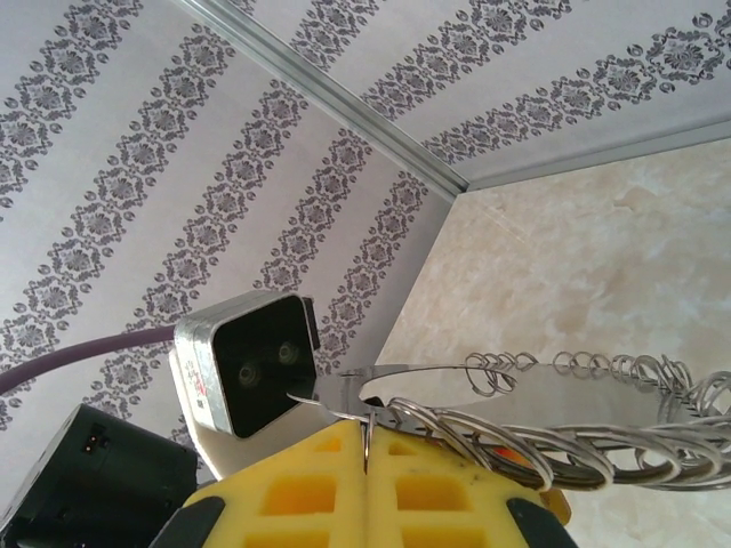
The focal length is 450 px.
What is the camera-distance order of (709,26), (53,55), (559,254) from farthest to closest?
1. (53,55)
2. (559,254)
3. (709,26)

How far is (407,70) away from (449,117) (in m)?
0.099

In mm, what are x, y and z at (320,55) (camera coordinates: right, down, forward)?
(-70, -343, 687)

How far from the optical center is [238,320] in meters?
0.147

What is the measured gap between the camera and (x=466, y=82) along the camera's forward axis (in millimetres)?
589

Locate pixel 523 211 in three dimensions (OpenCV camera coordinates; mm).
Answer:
(220, -93, 624)

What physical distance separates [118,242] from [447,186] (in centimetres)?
56.1

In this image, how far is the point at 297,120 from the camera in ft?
2.447

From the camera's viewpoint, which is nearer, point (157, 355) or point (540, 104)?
point (540, 104)

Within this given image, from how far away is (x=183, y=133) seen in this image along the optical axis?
2.226 ft

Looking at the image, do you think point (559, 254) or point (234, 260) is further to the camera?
point (234, 260)

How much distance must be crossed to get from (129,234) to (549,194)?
597mm

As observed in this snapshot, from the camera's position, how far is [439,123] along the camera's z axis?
71.1cm

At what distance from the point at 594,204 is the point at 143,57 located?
650mm

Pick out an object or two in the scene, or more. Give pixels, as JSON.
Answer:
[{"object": "keyring", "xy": [594, 438]}]

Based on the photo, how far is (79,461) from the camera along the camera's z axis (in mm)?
181

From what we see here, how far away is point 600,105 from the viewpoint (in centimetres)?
51.2

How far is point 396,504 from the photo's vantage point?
63 millimetres
